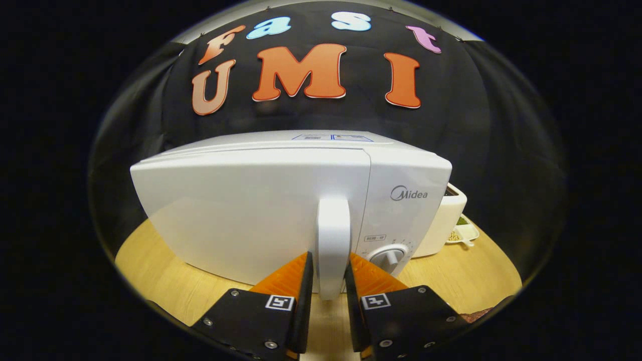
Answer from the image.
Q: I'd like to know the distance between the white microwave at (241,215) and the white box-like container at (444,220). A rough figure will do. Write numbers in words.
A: Thirty centimetres.
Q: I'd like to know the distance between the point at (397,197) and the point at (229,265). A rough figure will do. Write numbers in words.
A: Twenty-one centimetres.
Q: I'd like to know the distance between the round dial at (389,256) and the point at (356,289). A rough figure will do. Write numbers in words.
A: Seven centimetres.
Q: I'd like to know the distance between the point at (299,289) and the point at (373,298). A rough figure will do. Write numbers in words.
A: Five centimetres.
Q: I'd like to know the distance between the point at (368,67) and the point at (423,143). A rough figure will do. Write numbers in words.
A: Forty centimetres.
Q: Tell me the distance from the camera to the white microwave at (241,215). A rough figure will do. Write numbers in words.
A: Twelve centimetres.
